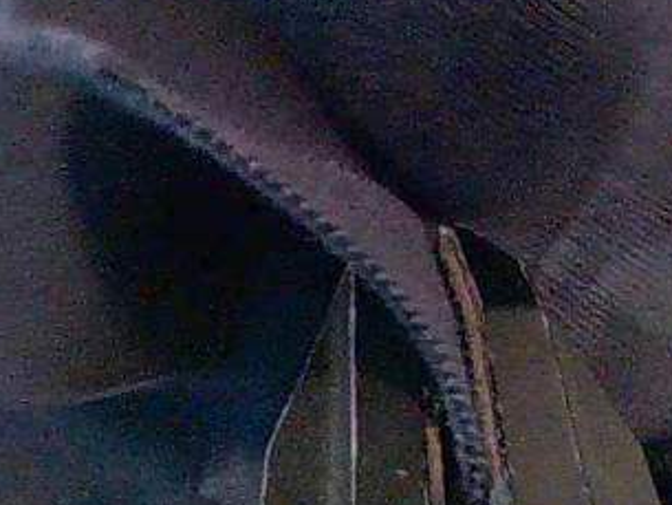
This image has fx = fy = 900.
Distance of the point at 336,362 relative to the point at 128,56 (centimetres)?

2.9 cm

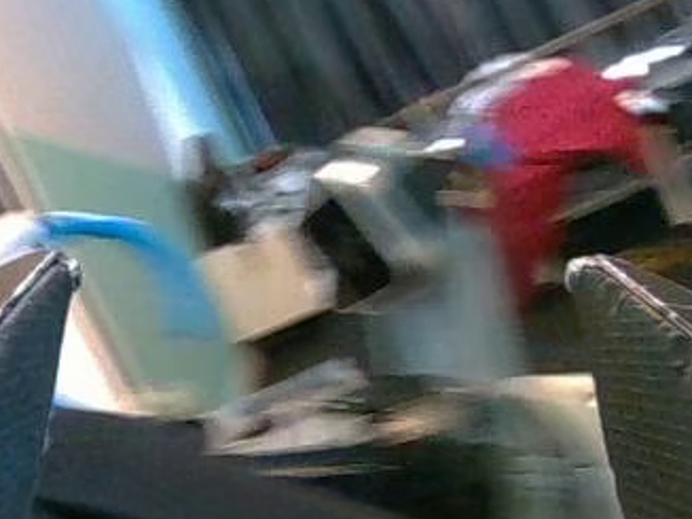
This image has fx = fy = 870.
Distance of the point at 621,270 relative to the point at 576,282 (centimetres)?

1.3 cm

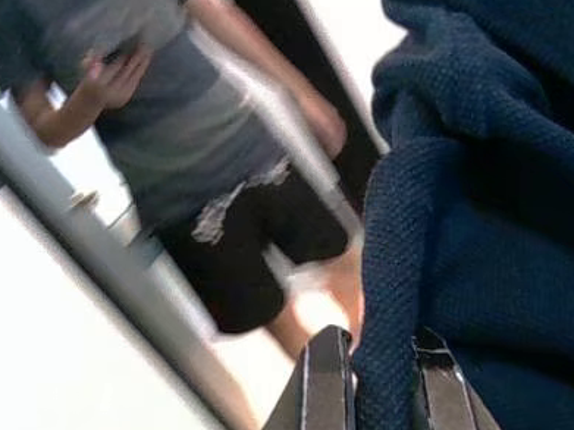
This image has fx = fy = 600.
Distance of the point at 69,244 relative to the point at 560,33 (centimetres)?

84.8 cm

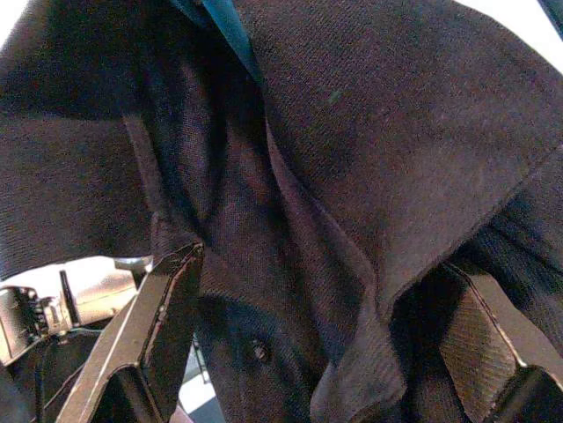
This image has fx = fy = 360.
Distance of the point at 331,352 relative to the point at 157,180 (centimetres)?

7.4 cm

